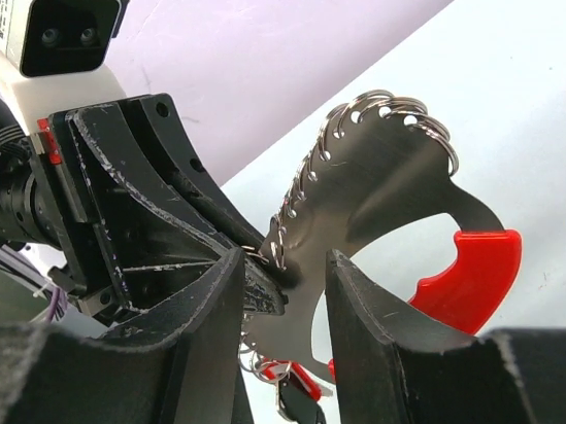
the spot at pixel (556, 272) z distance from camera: 28 cm
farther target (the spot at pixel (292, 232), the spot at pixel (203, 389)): the spot at pixel (292, 232)
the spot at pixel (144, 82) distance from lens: 66 cm
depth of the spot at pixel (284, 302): 18 cm
